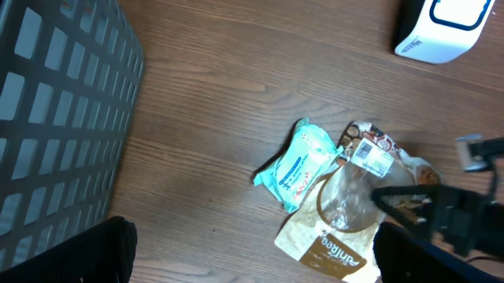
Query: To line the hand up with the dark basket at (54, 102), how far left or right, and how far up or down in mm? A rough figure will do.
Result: left: 141 millimeters; up: 18 millimeters
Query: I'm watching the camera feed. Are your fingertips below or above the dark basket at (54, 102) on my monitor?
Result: below
